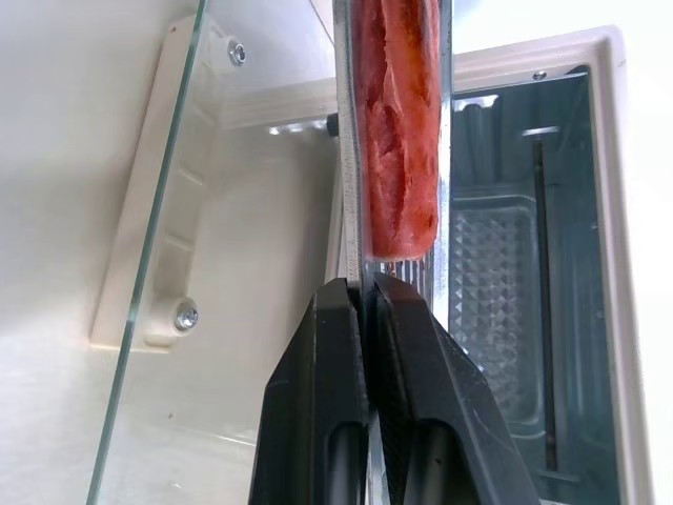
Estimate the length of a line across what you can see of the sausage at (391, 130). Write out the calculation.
Physical span ≈ 1.7 cm
Edge pixels: (359, 130), (439, 130)
Span in pixels = 439 - 359 = 80 px
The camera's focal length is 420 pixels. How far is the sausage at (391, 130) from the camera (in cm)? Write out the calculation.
Distance from the camera = focal length · physical span / span in pixels = 420 · 1.7 / 80 = 8.9 cm
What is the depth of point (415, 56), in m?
0.084
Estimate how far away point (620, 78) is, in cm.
21.3
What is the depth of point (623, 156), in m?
0.208
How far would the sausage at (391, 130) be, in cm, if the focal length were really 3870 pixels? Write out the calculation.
Distance from the camera = focal length · physical span / span in pixels = 3870 · 1.7 / 80 = 82.2 cm
